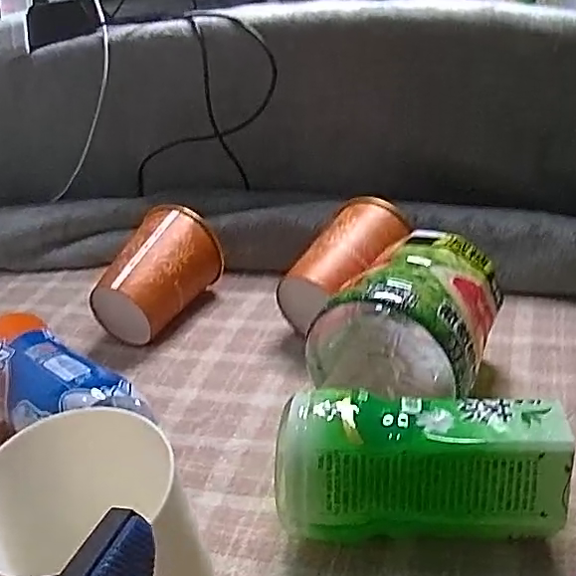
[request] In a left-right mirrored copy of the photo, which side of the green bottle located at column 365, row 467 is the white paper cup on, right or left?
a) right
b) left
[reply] a
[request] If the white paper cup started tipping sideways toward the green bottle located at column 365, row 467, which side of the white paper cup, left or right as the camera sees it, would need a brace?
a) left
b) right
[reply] b
